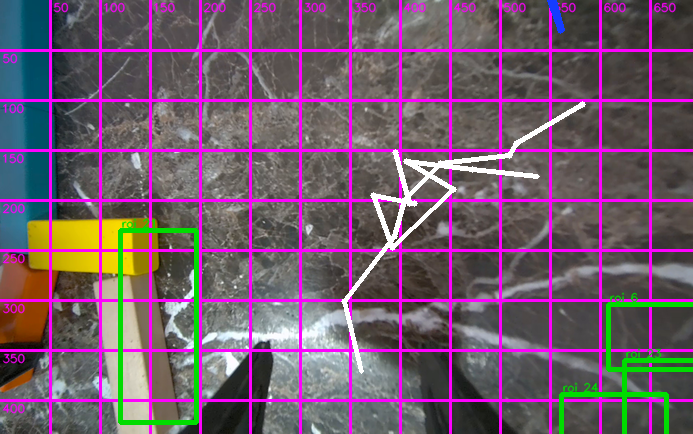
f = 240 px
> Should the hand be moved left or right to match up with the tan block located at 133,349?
left
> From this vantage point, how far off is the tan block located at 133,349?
13.9 cm
